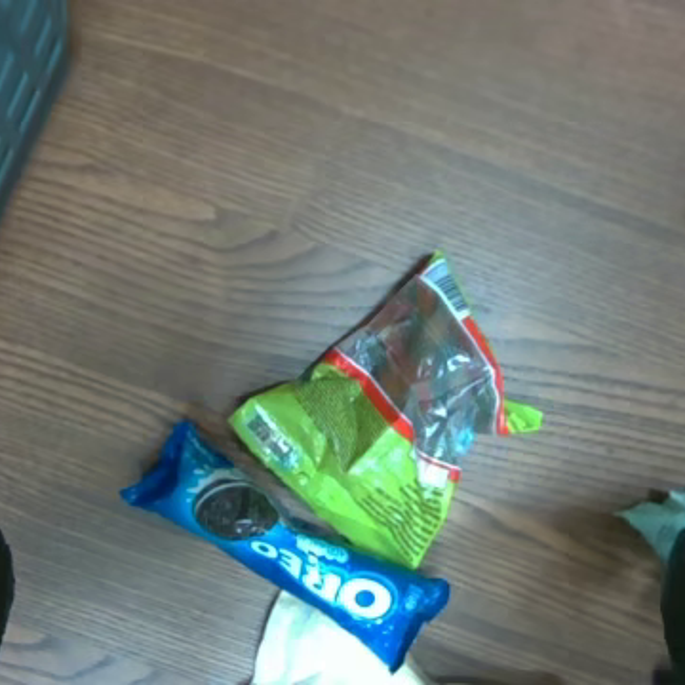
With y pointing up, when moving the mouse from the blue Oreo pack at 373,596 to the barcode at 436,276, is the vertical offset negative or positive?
positive

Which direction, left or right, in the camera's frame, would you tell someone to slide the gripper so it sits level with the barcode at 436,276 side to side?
right

